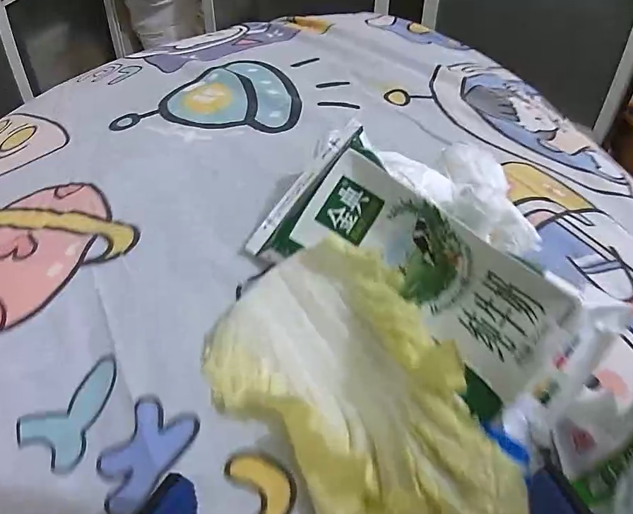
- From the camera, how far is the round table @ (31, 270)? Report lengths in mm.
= 244
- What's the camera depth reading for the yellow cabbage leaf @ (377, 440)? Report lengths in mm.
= 154
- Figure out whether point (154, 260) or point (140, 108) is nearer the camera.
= point (154, 260)
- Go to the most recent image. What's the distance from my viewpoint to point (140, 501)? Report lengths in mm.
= 148
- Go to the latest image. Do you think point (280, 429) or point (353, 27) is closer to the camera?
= point (280, 429)
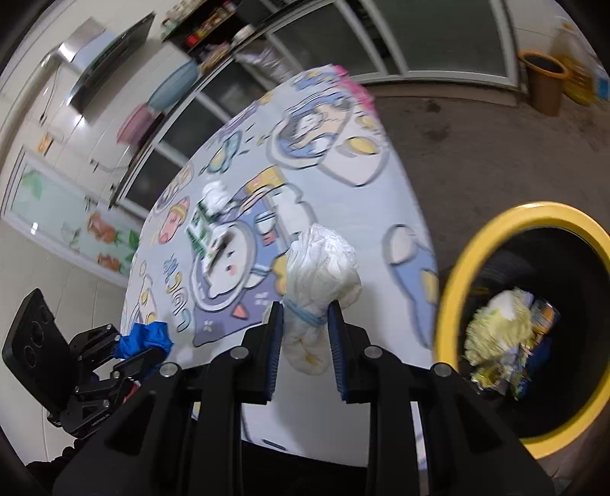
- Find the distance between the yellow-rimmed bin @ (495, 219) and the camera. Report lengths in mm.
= 193
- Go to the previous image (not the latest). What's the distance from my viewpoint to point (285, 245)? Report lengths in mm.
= 221
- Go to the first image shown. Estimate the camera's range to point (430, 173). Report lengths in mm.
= 238
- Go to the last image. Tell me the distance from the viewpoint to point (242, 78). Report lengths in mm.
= 1476
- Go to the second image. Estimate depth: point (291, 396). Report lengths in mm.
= 193
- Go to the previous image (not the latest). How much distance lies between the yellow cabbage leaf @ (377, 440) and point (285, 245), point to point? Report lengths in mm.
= 109
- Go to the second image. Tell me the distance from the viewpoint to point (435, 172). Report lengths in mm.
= 783
